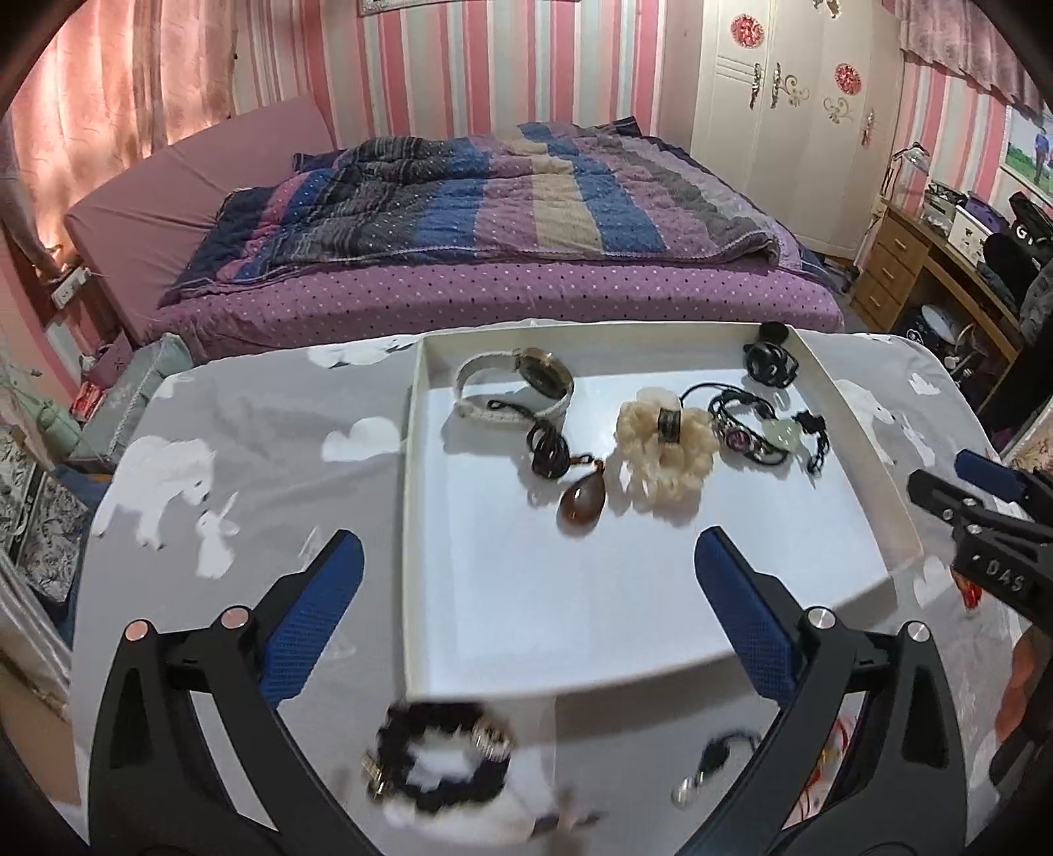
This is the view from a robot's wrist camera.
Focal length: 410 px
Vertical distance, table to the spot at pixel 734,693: 0 millimeters
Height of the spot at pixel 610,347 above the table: 15 millimeters
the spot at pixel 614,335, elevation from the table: 25 millimeters
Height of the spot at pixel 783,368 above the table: 24 millimeters
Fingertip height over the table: 95 millimeters
